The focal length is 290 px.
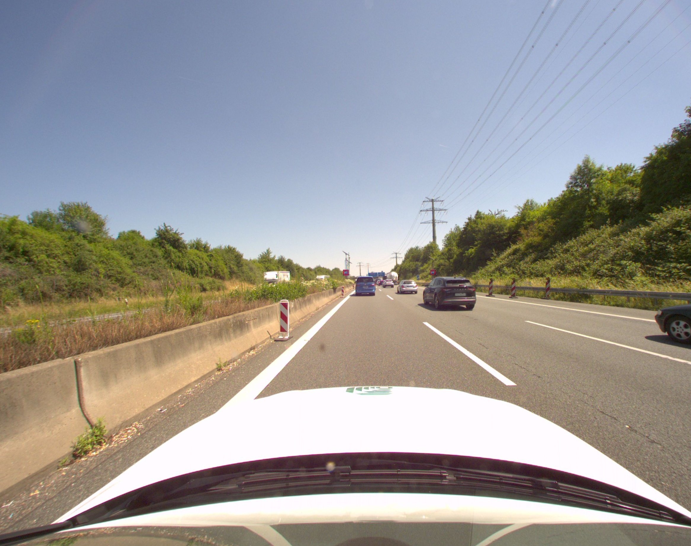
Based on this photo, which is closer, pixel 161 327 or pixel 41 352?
pixel 41 352

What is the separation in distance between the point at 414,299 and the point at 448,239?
2489 inches

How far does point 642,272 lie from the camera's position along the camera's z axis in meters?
15.4

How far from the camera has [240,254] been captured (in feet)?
216

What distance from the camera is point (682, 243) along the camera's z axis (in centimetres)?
1415

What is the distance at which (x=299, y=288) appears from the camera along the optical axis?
1272 centimetres

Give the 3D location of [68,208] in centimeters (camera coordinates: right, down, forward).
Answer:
(-3134, -723, 3524)

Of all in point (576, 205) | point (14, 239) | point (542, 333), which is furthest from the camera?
point (576, 205)

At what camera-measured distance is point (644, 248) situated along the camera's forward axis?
1609 centimetres

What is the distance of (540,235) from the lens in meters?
31.4

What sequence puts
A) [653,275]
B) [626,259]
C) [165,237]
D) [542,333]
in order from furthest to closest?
[165,237] → [626,259] → [653,275] → [542,333]

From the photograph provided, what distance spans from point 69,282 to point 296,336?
29055 mm

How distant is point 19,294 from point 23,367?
28414 mm

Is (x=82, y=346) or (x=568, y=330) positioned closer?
(x=82, y=346)

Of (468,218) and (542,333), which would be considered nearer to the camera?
(542,333)

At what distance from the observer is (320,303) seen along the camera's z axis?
16.6 metres

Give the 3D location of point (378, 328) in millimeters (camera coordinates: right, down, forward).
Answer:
(1081, 1708, 8877)

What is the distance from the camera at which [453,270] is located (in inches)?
2192

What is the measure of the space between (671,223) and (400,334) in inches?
805

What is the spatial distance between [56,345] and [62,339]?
34 centimetres

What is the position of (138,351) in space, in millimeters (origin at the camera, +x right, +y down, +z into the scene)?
(-2467, 931, 3633)

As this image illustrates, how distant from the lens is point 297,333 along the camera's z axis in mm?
8216

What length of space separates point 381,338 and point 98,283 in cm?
3213
